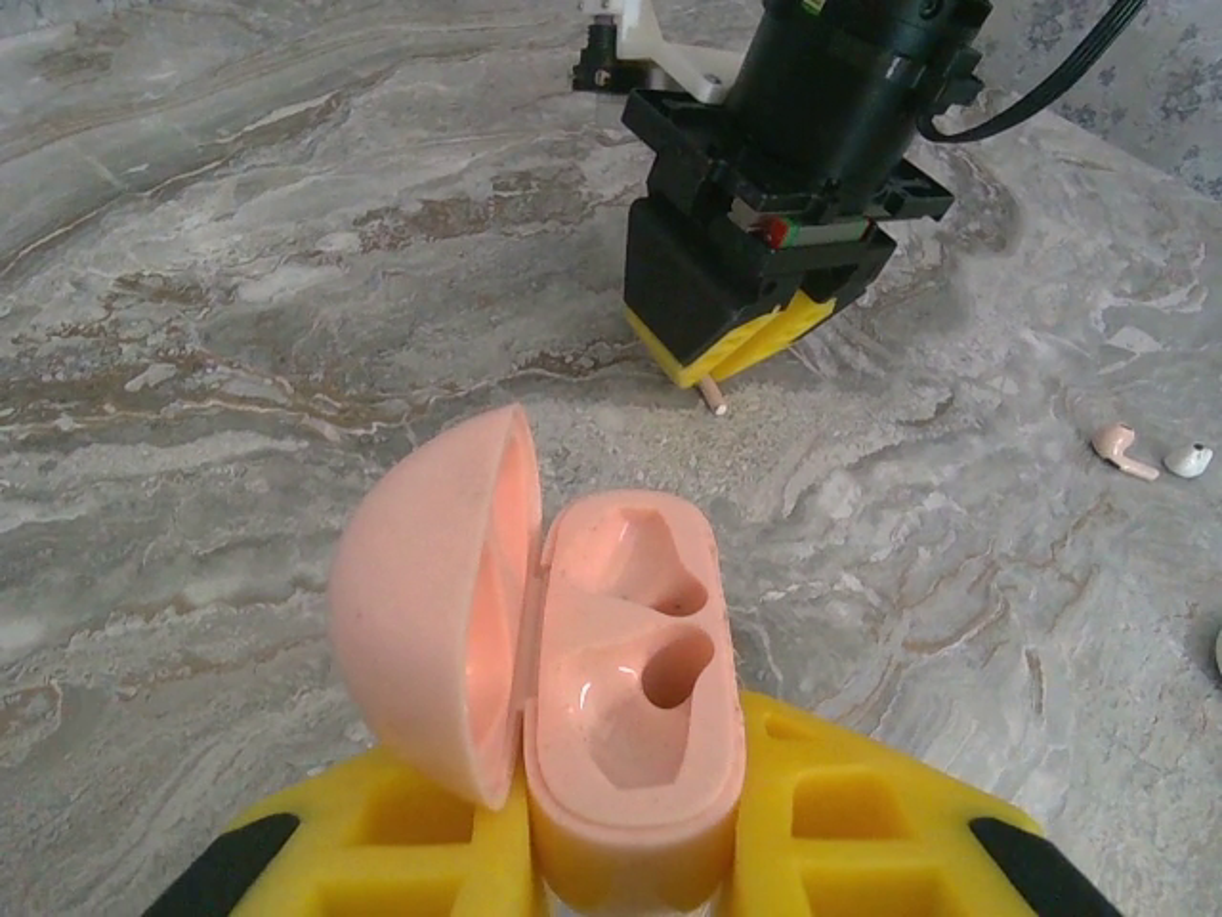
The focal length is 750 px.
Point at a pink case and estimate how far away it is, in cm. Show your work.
Location: (579, 648)
Endpoints: (376, 485), (738, 797)
Size in pixels = √((738 - 376)² + (797 - 485)²) = 478 px
True size ≈ 4.0 cm
Distance = focal length × true size / size in pixels = 750 × 4.0 / 478 = 6.3 cm
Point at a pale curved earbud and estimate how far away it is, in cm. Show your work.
Location: (1114, 440)
Endpoints: (1106, 428), (1136, 477)
Size in pixels = √((1136 - 1106)² + (477 - 428)²) = 57 px
True size ≈ 2.6 cm
Distance = focal length × true size / size in pixels = 750 × 2.6 / 57 = 34.2 cm
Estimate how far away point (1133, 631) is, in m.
0.282
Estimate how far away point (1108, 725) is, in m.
0.256
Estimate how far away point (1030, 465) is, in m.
0.323
